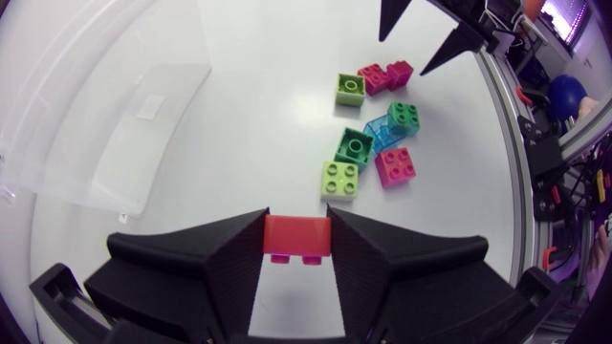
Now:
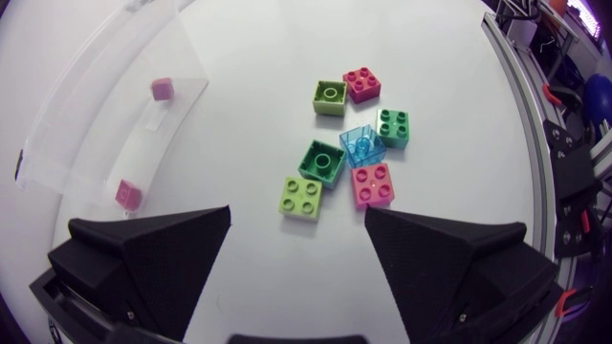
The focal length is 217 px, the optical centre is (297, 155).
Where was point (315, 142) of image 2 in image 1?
[347, 129]
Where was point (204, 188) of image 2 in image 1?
[225, 179]
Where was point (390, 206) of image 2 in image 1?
[409, 184]
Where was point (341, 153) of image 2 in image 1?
[371, 139]
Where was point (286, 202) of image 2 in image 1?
[329, 184]
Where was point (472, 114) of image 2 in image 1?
[461, 108]
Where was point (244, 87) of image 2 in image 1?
[254, 74]
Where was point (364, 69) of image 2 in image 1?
[376, 65]
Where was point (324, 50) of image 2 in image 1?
[331, 44]
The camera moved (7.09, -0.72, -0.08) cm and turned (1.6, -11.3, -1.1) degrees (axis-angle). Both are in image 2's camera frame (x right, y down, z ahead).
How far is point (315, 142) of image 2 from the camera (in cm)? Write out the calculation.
Same point in image 1: (347, 129)
Lens distortion: small
With the camera's turn undone = (347, 129) rotated by (-1.6, 11.3, 1.1) degrees = (395, 135)
Disparity in x = 395 - 315 = 80 px
Pixels from centre = 395 - 297 = 98 px
Depth = (focal length * move right - pixels from centre * move ahead) / disparity = (217 * 7.09 - 98 * (-0.08)) / 80 = (1538.53 - (-7.84)) / 80 = 1546.37 / 80 = 19.3 cm
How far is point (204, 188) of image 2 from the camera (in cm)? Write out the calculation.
Same point in image 1: (225, 179)
Lens distortion: too large to triangulate
Estimated depth ≈ 21.9 cm
